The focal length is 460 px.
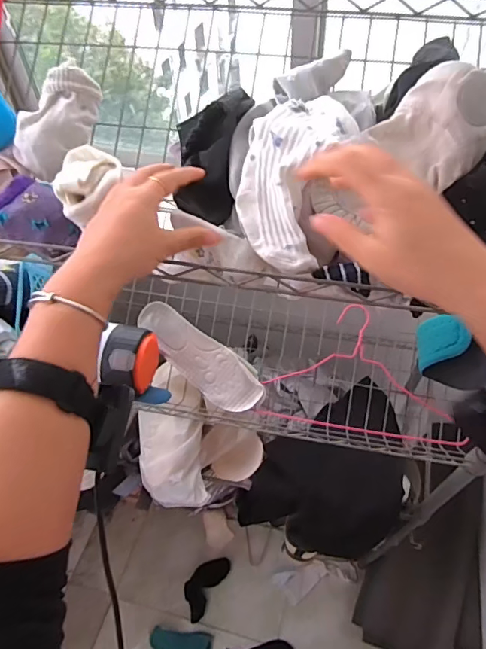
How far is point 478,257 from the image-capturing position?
0.997ft

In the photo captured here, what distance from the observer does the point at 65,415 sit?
31.9 centimetres

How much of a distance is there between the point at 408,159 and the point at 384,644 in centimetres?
130.2

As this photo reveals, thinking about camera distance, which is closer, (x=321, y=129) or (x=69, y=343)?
(x=69, y=343)

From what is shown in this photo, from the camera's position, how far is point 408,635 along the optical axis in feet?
3.963

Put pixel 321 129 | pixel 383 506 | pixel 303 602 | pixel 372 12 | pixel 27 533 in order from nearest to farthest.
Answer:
pixel 27 533 → pixel 321 129 → pixel 372 12 → pixel 383 506 → pixel 303 602

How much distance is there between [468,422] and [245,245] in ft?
0.802

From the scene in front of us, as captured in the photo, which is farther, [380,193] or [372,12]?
[372,12]

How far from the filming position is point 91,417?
343mm

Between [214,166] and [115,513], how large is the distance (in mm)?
1392

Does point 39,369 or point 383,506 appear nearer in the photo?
point 39,369

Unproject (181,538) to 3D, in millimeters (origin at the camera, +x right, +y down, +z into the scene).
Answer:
(-194, 681, 1469)

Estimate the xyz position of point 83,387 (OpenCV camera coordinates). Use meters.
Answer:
(-0.113, 0.045, 0.332)

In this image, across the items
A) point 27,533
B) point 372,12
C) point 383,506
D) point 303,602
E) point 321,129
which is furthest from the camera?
point 303,602

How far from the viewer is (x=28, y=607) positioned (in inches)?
10.79

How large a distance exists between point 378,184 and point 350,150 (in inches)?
1.45

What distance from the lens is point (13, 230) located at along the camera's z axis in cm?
48.4

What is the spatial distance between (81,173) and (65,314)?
0.621 ft

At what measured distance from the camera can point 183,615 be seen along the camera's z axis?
1.335 metres

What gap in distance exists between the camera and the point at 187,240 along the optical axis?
1.363ft

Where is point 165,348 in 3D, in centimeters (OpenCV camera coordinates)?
(-13.1, 4.2, 79.1)

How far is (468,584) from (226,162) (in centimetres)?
128.7

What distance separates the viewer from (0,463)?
0.930ft
